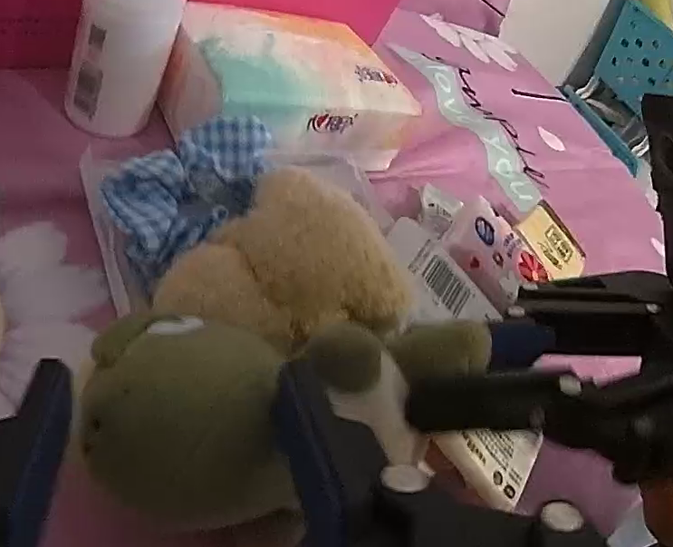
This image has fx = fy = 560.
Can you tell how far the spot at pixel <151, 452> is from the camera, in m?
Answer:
That's 0.110 m.
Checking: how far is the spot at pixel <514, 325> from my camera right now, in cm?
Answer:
19.7 cm.
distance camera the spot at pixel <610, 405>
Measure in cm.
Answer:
About 14.4 cm from the camera.
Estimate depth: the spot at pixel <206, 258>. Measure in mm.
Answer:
I'd say 175 mm.
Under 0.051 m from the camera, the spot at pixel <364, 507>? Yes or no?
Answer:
No.
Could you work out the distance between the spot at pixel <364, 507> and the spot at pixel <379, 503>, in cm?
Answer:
Straight line: 0.2 cm.
